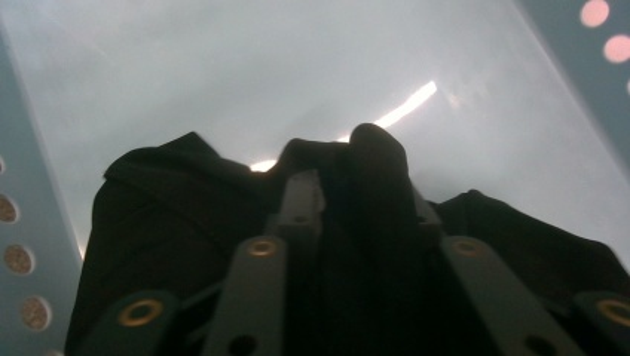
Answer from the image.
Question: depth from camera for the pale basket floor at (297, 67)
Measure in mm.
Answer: about 121 mm

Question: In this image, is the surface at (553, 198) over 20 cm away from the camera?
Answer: no

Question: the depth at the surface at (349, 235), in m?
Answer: about 0.075 m

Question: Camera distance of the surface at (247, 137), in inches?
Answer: about 4.6 in

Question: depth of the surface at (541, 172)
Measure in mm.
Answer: about 119 mm

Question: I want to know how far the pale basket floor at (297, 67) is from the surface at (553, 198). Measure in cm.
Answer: about 10.7 cm

